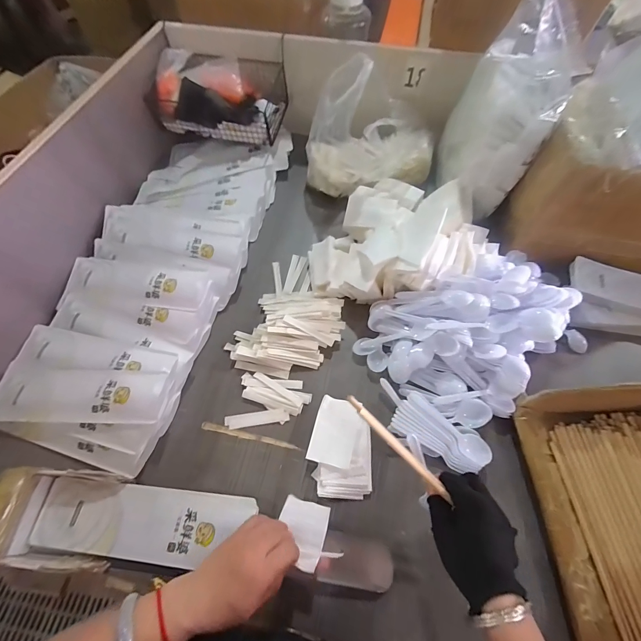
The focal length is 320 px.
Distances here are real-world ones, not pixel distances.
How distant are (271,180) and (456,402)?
0.585 m

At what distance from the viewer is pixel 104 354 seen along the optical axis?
0.507 metres

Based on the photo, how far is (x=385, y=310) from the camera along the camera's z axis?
21.22 inches

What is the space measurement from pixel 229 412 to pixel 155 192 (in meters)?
0.502

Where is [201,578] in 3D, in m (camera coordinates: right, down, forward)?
(-0.120, 0.260, 0.325)

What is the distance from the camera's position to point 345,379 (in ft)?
1.718

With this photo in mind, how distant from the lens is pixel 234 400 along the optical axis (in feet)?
1.687

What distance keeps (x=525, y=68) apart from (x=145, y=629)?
33.98 inches

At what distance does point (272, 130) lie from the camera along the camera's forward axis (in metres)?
0.716

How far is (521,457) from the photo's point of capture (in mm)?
458

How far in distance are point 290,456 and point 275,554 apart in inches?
5.36

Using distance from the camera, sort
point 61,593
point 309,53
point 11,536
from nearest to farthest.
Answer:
1. point 11,536
2. point 61,593
3. point 309,53

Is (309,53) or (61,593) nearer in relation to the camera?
(61,593)

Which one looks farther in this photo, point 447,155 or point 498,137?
point 447,155

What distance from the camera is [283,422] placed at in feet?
1.615

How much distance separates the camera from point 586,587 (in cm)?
37.6

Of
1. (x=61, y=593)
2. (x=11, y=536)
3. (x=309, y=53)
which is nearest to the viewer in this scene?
(x=11, y=536)

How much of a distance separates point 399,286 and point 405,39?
66.2cm

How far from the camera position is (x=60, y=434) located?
1.555ft

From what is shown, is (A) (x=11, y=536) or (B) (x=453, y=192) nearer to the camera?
(A) (x=11, y=536)

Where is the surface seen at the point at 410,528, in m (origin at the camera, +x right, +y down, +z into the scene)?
(0.118, 0.274, 0.423)

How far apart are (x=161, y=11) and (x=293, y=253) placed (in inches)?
68.73

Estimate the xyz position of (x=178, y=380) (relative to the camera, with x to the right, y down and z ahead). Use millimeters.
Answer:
(-220, 94, 503)
